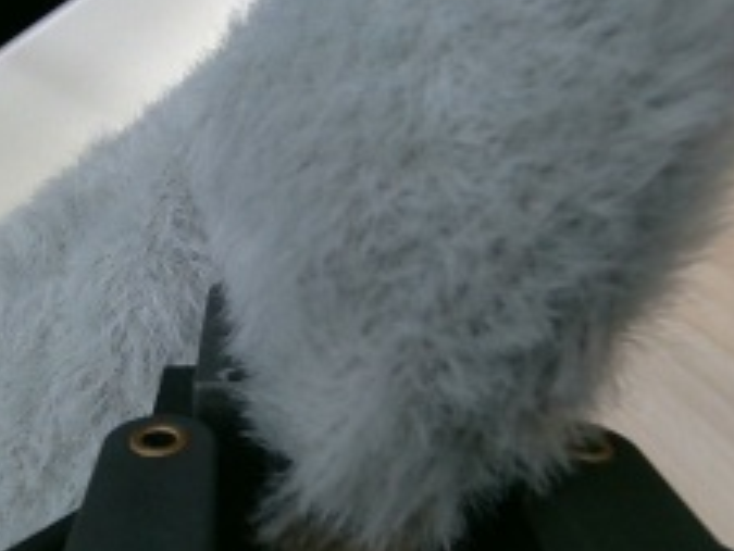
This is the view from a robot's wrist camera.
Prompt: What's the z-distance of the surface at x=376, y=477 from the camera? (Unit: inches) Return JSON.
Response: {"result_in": 3}

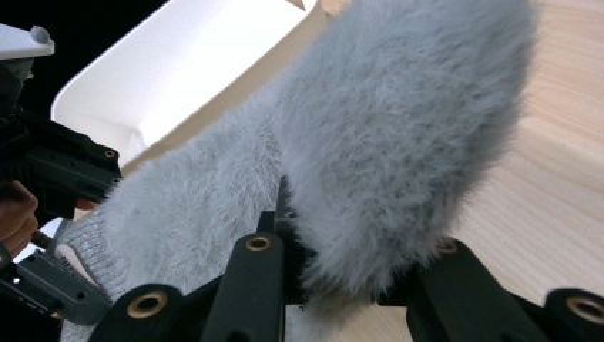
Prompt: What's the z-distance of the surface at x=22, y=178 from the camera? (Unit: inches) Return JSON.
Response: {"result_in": 7}

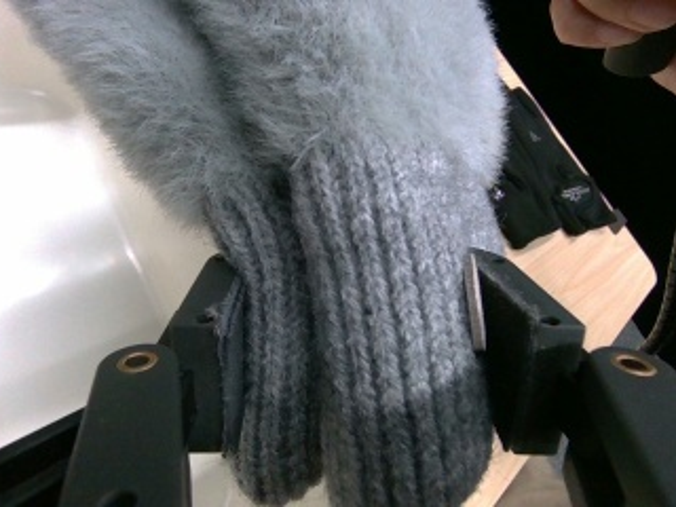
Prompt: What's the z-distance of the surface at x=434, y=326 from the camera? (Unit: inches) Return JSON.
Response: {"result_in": 3}

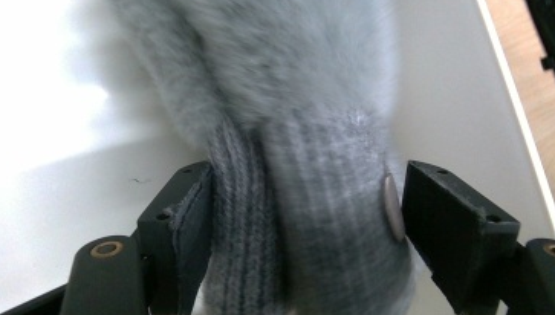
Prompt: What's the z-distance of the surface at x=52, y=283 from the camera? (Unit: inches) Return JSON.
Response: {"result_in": 5}

